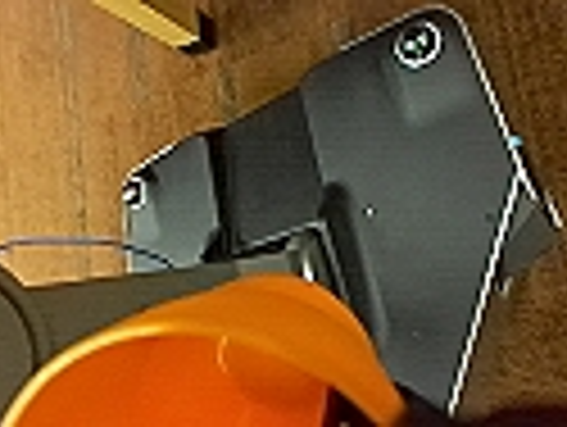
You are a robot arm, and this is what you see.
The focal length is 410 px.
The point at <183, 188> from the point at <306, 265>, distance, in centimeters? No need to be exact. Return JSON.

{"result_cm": 32}

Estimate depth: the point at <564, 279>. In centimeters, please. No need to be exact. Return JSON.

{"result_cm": 64}

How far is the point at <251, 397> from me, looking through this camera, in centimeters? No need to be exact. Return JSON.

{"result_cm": 17}

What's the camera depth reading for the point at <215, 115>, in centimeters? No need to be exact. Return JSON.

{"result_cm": 103}

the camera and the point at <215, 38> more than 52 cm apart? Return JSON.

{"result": true}

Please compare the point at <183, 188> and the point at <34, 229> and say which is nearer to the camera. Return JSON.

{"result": "point at <183, 188>"}

